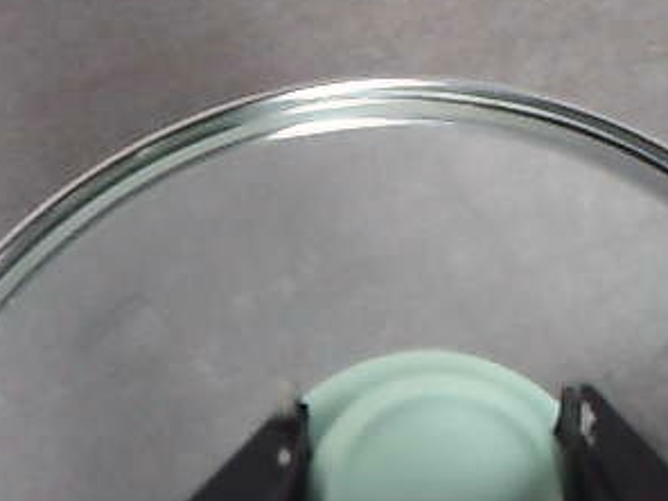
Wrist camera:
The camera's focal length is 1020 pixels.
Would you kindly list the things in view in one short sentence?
A clear glass lid with a pale green knob, two dark gripper fingers and a grey surface are in view.
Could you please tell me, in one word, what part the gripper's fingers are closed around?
Knob
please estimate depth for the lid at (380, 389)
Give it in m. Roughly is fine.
around 0.11 metres
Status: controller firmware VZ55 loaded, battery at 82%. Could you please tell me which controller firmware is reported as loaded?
The controller firmware loaded is VZ55.
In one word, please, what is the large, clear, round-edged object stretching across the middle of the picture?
Lid
